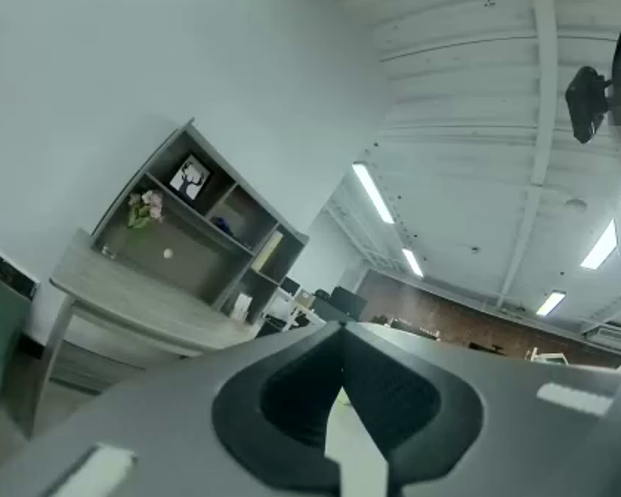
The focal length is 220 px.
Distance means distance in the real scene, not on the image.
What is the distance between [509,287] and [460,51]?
3982 millimetres

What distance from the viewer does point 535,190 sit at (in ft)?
4.342

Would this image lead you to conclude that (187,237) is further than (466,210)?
No

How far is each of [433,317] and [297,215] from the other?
4827 mm

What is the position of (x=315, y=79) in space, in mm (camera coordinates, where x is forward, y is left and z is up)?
(1134, -7, 1033)

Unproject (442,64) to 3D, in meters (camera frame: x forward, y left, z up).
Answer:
(1.143, -0.973, 1.368)

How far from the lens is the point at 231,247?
1.133 meters

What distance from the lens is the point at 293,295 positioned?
3.869 m

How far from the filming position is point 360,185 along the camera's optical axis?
3371 millimetres

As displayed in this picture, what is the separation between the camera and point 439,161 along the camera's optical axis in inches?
80.14

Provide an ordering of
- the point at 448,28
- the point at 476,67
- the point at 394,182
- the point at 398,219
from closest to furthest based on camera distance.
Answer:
1. the point at 448,28
2. the point at 476,67
3. the point at 394,182
4. the point at 398,219

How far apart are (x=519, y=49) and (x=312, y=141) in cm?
154.5

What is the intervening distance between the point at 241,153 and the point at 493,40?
5.774 ft

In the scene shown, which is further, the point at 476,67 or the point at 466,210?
the point at 466,210

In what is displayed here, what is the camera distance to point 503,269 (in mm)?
2895

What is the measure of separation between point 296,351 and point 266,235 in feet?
3.492

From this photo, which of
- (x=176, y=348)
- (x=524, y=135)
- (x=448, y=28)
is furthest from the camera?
(x=524, y=135)

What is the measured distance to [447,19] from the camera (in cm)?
82.7

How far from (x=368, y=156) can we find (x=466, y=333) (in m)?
4.383

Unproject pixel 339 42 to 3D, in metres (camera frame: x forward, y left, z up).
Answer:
(1.129, -0.160, 1.402)

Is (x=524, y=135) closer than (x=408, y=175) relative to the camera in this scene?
Yes

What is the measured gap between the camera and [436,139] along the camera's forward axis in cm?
181.2

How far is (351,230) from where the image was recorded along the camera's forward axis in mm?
5221
